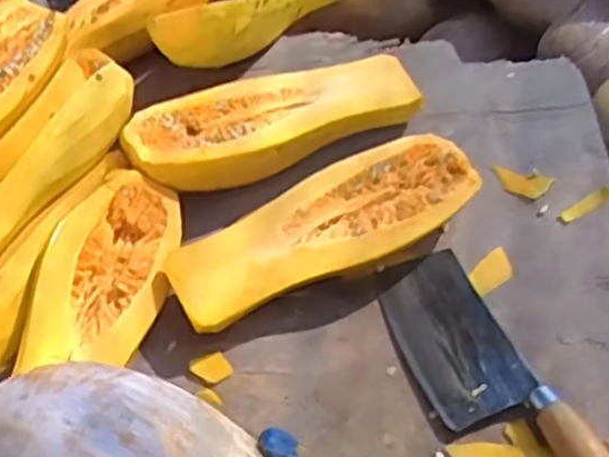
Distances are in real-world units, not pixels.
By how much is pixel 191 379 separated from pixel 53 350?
11.3cm

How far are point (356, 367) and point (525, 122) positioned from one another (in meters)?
0.342

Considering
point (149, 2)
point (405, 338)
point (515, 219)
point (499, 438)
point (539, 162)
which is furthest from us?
point (149, 2)

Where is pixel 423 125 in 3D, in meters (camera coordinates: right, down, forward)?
(0.133, -0.115, 0.829)

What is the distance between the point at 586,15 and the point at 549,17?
144 mm

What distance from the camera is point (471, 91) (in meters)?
0.823

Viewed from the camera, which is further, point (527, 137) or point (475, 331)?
point (527, 137)

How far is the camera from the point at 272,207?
692 mm

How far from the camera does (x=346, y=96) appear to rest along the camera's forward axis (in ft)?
2.539

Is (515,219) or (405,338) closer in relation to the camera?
(405,338)

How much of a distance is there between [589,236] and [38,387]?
19.25 inches

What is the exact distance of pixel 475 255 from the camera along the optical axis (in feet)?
2.268

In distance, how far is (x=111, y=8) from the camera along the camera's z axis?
3.143ft

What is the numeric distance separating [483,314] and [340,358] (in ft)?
0.426

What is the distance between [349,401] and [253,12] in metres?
0.482

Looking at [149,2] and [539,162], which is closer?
[539,162]

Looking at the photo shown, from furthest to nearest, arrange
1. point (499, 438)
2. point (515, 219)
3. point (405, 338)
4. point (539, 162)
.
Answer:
point (539, 162), point (515, 219), point (405, 338), point (499, 438)

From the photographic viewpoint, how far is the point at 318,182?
2.289 feet

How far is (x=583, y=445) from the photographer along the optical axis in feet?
1.716

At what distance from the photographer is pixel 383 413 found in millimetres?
597

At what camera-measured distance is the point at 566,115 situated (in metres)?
0.785

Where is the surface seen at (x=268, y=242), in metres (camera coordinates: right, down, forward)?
(-0.032, 0.013, 0.672)

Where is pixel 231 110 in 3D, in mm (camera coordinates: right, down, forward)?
(-75, -122, 779)
